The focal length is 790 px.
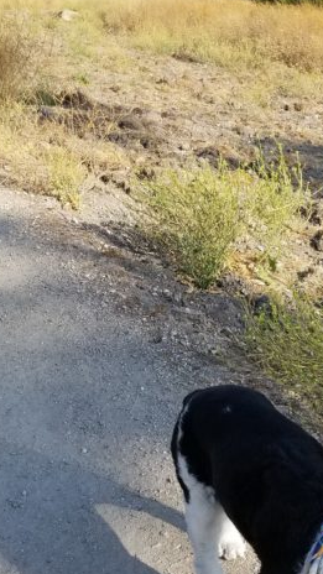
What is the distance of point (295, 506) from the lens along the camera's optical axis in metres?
2.48

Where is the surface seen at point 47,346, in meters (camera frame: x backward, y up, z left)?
(-5.04, -0.38, 0.73)

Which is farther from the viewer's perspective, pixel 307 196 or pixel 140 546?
pixel 307 196

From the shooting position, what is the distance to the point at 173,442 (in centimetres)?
316

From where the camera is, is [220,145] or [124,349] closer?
[124,349]

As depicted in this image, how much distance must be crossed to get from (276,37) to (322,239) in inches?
499

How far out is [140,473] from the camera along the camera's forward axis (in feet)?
12.9

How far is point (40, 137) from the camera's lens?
956cm

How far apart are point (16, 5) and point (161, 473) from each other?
25.0 meters

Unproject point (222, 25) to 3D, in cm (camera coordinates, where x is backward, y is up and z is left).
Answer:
(-2121, 704, -163)

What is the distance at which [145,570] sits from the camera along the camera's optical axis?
332 centimetres

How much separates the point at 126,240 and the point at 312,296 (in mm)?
1812

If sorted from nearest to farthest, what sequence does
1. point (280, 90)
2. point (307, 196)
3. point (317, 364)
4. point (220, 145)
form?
point (317, 364), point (307, 196), point (220, 145), point (280, 90)

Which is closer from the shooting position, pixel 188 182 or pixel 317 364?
pixel 317 364

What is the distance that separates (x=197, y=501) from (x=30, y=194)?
5.35m

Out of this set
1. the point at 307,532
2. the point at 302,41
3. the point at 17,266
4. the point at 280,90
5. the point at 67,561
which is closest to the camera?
the point at 307,532

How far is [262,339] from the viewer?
490cm

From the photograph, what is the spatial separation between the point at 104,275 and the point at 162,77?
10873mm

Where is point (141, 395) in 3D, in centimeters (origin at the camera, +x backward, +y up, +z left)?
(-457, -63, 12)

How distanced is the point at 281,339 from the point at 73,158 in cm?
450

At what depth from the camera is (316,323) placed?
4.67m

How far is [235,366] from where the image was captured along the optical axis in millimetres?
4889

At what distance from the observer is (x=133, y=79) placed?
1556 centimetres
